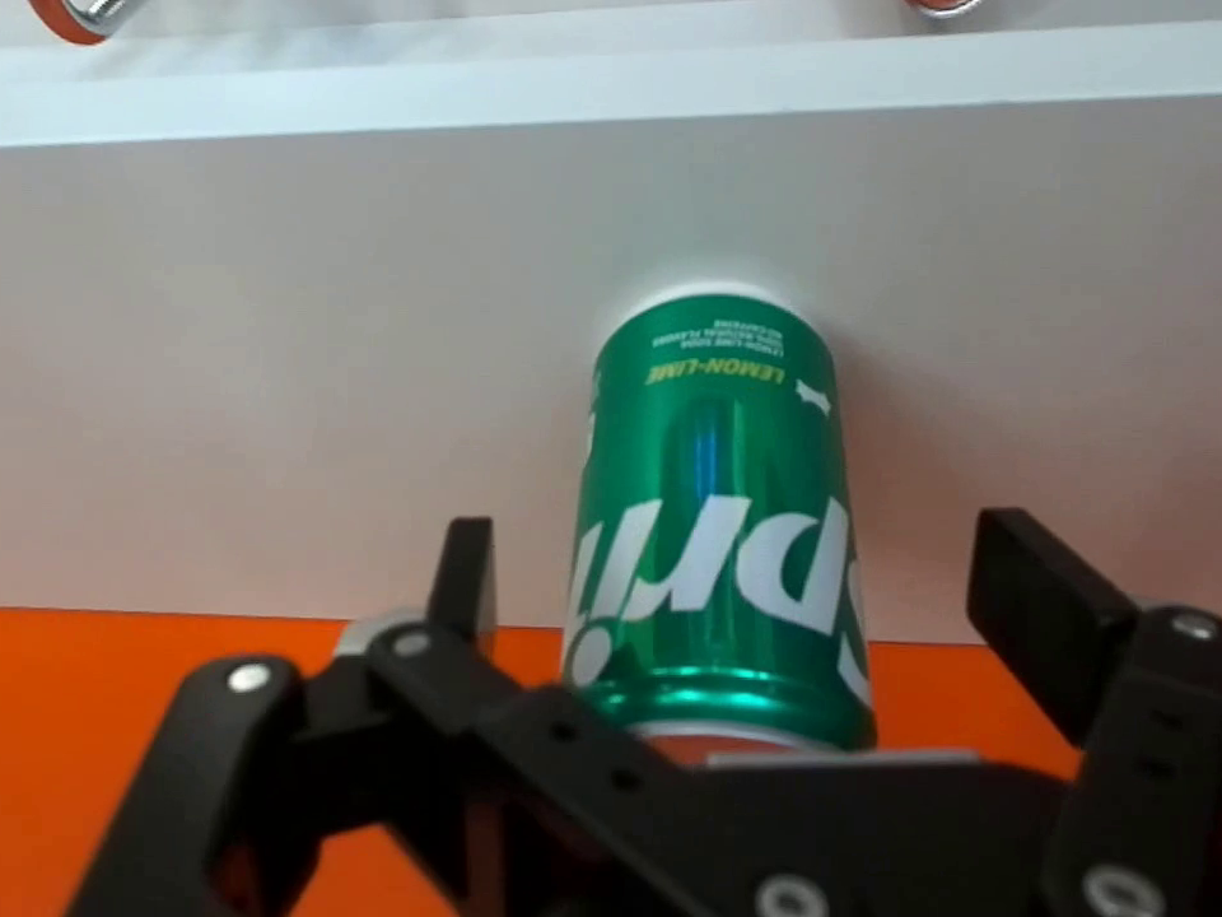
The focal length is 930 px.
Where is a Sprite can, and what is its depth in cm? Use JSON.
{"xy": [712, 638], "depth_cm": 15.3}
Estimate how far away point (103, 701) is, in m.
0.345
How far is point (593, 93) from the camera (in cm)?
19.0
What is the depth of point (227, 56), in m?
0.678
